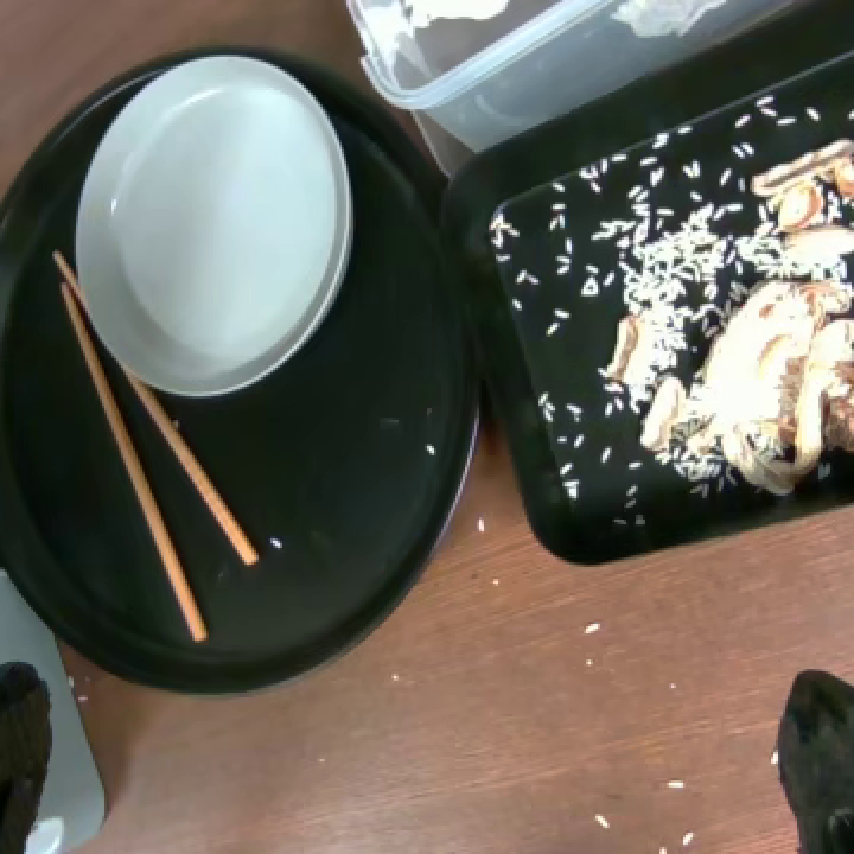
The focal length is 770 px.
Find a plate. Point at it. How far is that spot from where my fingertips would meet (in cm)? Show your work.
Where the fingertips would meet: pixel (409, 708), depth ~ 9.5 cm
Plate: pixel (214, 226), depth ~ 44.5 cm
Forward = object depth - fingertip depth = 44.5 - 9.5 = 35.0 cm
Right of the fingertips ~ -11.3 cm
Down from the fingertips ~ -15.0 cm
Straight-line distance = sqrt(forward**2 + right**2 + down**2) = sqrt(35.0**2 + (-11.3)**2 + (-15.0)**2) = 39.7 cm
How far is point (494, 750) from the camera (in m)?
0.376
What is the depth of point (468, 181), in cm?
35.3
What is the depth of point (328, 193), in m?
0.412
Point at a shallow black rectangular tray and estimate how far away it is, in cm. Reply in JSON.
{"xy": [821, 60], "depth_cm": 32.0}
